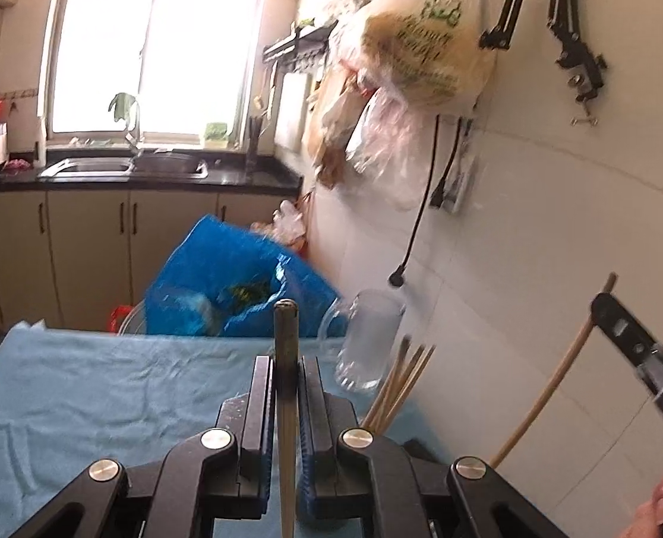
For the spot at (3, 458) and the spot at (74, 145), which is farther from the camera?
spot at (74, 145)
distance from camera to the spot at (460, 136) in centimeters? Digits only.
64.0
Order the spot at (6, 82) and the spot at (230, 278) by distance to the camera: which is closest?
spot at (230, 278)
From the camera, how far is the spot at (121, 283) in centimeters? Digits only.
140.8
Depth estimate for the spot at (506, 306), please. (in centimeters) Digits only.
55.3
